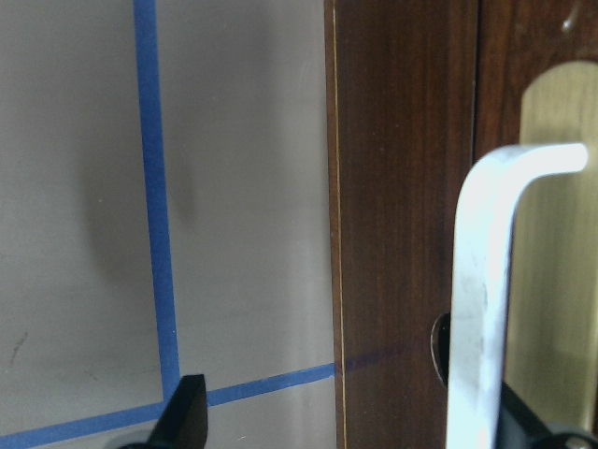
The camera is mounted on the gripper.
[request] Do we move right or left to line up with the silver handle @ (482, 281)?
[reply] right
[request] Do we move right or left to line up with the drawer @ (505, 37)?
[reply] right
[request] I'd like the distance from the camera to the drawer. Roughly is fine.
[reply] ~145 mm
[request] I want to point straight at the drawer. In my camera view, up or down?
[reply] up
